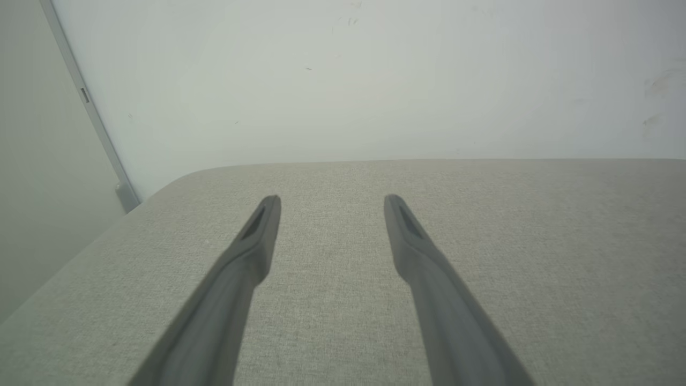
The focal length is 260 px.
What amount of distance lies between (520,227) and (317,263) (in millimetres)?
238

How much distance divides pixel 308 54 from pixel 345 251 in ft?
1.66

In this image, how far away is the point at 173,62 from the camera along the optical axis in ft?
2.08

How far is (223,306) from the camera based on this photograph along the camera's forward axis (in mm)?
68

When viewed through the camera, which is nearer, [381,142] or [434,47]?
[434,47]

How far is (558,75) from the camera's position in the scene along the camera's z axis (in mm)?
594

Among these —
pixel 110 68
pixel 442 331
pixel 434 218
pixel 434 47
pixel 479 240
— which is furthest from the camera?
pixel 110 68

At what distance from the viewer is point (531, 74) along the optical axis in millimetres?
598

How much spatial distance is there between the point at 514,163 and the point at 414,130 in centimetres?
27.5

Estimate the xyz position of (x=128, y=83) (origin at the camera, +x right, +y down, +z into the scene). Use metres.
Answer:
(-0.566, -0.271, 0.668)

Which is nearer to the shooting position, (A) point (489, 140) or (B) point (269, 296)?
(B) point (269, 296)

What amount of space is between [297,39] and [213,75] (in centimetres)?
23.6

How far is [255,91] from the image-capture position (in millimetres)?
660

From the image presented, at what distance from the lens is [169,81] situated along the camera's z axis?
2.166ft

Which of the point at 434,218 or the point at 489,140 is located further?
the point at 489,140

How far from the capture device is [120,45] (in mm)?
621

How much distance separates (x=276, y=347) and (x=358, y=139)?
0.57 meters

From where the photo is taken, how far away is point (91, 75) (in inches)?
26.06

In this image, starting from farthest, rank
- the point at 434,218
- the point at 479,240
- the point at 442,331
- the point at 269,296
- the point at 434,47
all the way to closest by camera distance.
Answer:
1. the point at 434,47
2. the point at 434,218
3. the point at 479,240
4. the point at 269,296
5. the point at 442,331

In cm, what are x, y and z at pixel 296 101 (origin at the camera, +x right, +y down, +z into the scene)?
(-11.7, -21.5, 66.5)

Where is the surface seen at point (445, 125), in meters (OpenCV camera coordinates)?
(0.266, -0.154, 0.672)

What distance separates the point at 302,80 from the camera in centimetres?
64.0

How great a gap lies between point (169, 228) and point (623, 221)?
0.58 metres
